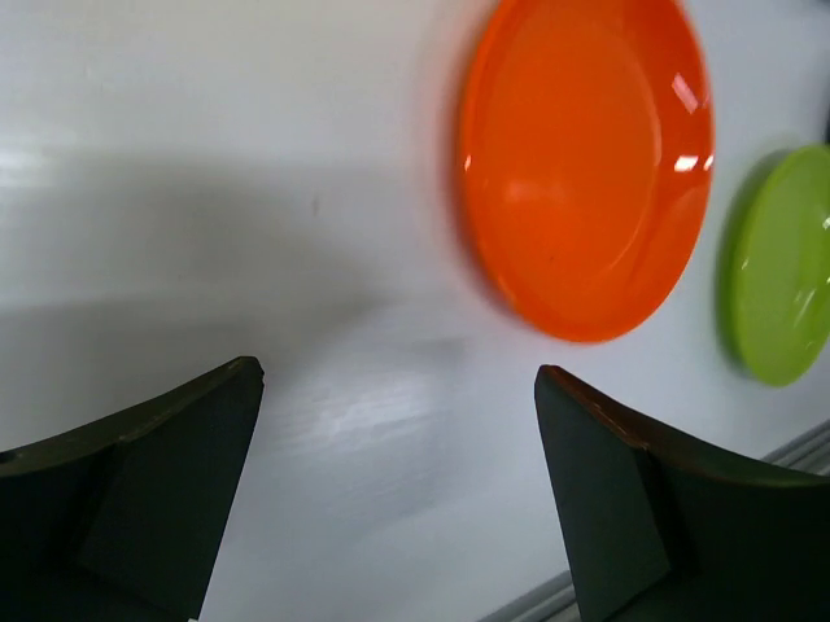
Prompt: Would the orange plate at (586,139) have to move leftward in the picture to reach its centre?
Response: yes

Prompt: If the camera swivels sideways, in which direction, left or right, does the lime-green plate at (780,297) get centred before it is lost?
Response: right

